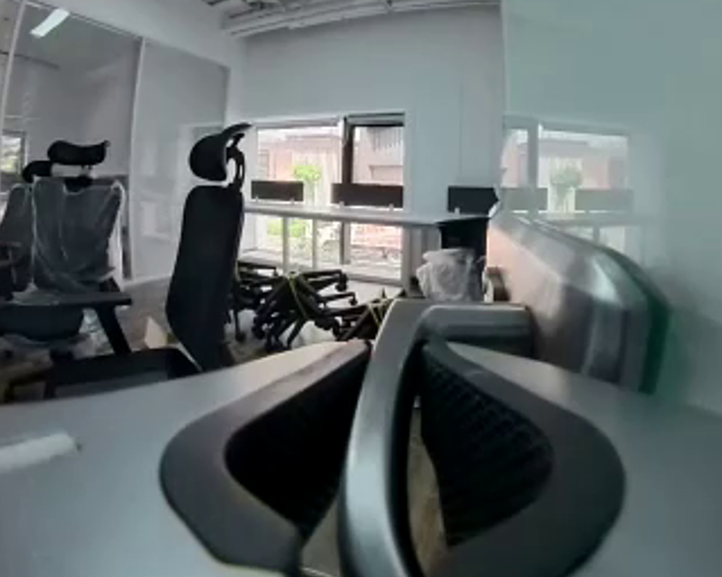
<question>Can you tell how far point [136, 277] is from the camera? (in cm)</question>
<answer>343.6 cm</answer>
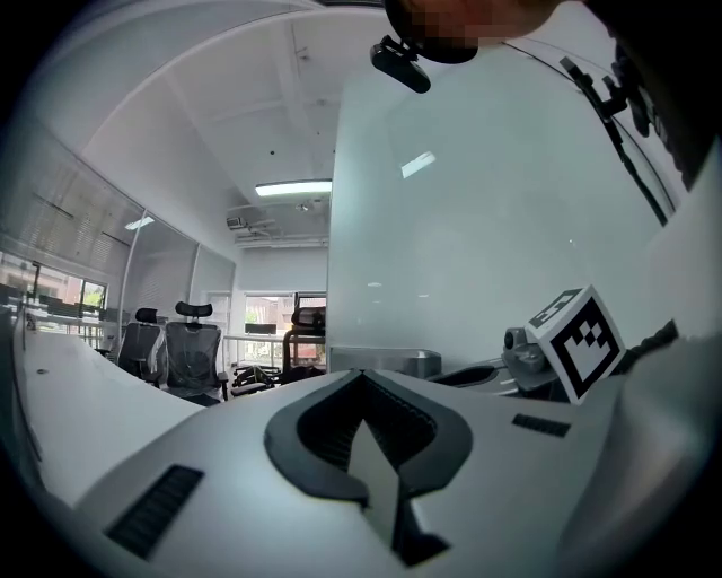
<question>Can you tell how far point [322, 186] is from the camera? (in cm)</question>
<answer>221.4 cm</answer>
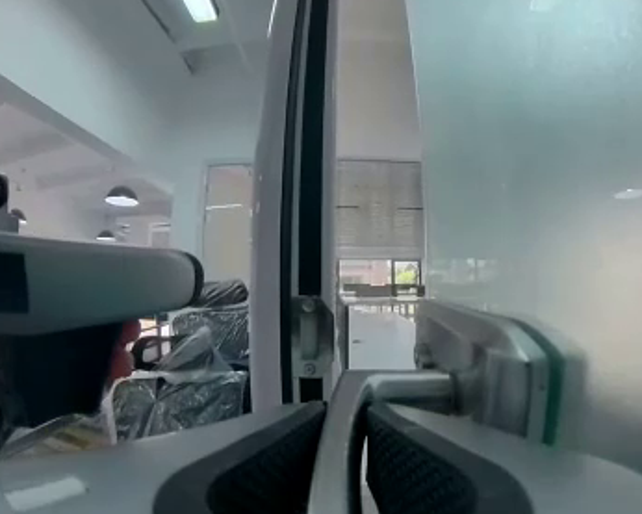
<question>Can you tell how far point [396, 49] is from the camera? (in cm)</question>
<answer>293.7 cm</answer>
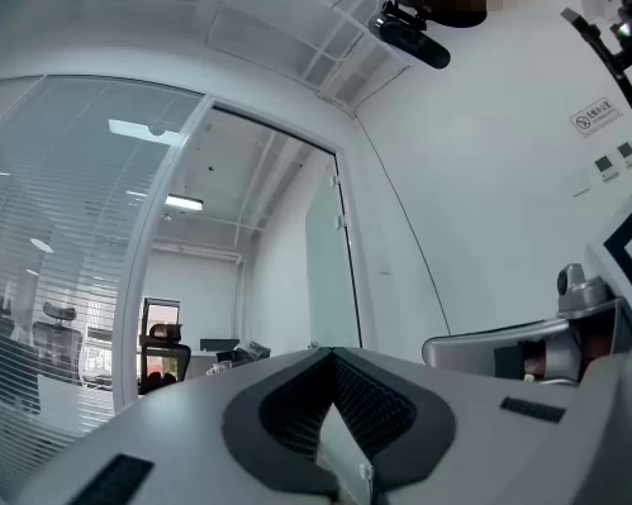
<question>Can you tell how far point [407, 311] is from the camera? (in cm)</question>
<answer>96.6 cm</answer>
